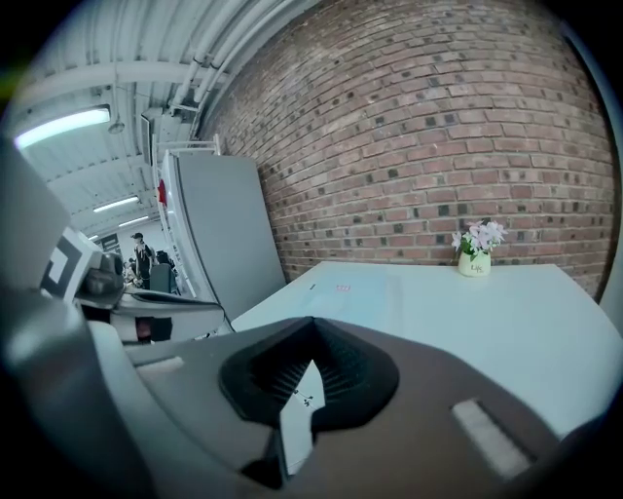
Between point (278, 256) and point (223, 274), the one that lies farther from the camera is point (278, 256).
In the real scene, point (223, 274) and point (414, 131) are separated by 1.089 m, point to point.
Comparing point (427, 267) with point (249, 281), the nearer to the camera is point (427, 267).
Comparing point (414, 131) and point (405, 324), the more distant object is point (414, 131).
